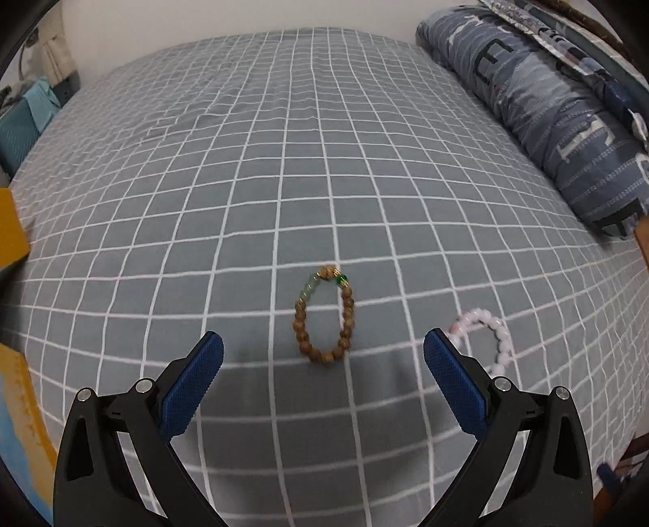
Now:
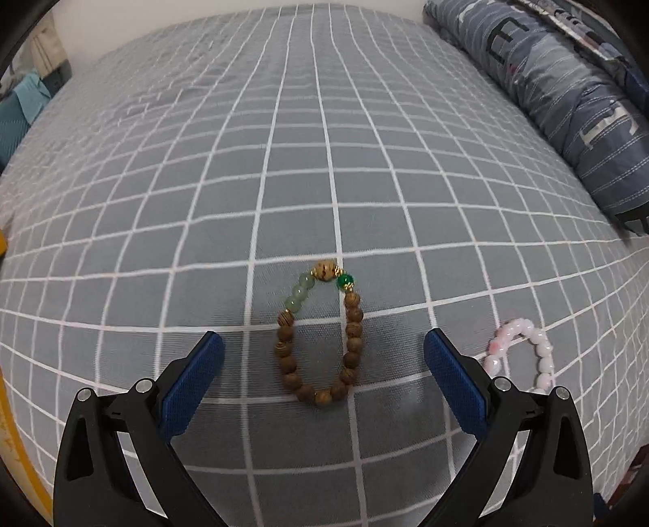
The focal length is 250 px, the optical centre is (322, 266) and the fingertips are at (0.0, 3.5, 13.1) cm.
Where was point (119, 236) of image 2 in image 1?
[157, 245]
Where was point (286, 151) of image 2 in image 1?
[295, 181]
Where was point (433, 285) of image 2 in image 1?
[407, 284]
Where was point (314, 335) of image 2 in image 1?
[320, 317]
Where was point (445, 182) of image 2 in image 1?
[421, 204]
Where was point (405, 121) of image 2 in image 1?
[392, 149]
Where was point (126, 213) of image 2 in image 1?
[163, 227]
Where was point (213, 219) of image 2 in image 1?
[240, 234]
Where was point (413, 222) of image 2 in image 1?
[393, 237]
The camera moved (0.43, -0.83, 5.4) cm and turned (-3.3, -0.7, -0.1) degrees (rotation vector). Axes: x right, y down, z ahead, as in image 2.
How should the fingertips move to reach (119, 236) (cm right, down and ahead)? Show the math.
Same point in image 1: (157, 245)
Lens distortion: too large to triangulate
Depth ≈ 13.9 cm
Right of the camera ≈ -15.2 cm
Down from the camera ≈ -2.3 cm
From the fingertips = (right, down, depth) - fingertips = (-15.2, -2.3, 13.9) - (0.0, 3.5, 13.1) = (-15.2, -5.8, 0.8) cm
Between the fingers? no
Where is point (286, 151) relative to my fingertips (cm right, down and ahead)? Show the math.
Same point in image 1: (295, 181)
Lens distortion: too large to triangulate
Depth ≈ 18.7 cm
Right of the camera ≈ -3.0 cm
Down from the camera ≈ -9.4 cm
From the fingertips = (right, down, depth) - fingertips = (-3.0, -9.4, 18.7) - (0.0, 3.5, 13.1) = (-3.0, -12.9, 5.6) cm
Between the fingers? no
